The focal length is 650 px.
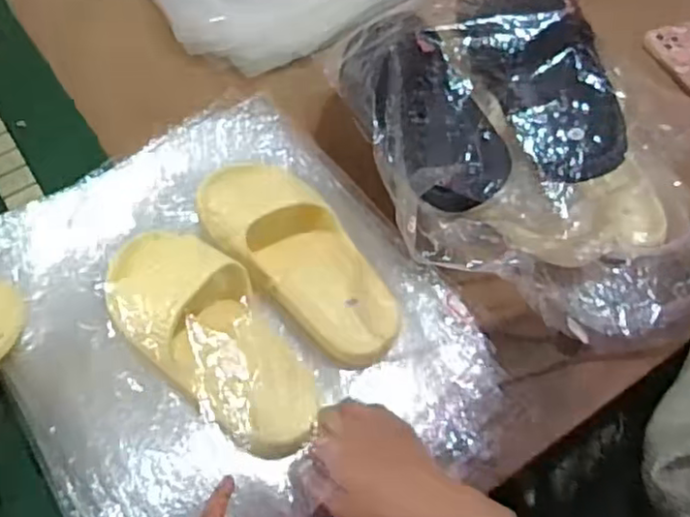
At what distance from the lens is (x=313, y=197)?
0.613 meters

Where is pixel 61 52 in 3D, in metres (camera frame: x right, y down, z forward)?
(-0.363, -0.264, 0.819)

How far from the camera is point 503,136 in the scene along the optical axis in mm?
561

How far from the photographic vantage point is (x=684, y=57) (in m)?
0.759

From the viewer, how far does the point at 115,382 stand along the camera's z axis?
1.738 ft

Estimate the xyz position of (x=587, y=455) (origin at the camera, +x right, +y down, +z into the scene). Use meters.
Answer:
(0.253, 0.206, 0.684)

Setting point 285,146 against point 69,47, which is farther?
point 69,47

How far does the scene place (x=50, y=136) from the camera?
724 millimetres

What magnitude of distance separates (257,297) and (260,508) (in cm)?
17.8

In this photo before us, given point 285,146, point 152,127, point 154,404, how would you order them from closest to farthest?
point 154,404 < point 285,146 < point 152,127

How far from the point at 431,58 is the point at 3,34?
0.550 meters

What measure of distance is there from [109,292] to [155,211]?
10.7 cm

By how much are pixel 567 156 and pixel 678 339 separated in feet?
0.680

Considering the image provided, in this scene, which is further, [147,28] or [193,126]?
[147,28]

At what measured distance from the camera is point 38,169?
0.692m

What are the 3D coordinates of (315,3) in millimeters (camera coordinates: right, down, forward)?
(-35, -302, 764)

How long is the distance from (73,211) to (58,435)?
21.5 cm

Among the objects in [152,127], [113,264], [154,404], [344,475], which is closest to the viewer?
[344,475]

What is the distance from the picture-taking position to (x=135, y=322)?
52.9cm

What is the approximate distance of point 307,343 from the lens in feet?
1.909

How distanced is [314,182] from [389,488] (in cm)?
31.0

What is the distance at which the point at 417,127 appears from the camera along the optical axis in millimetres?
545
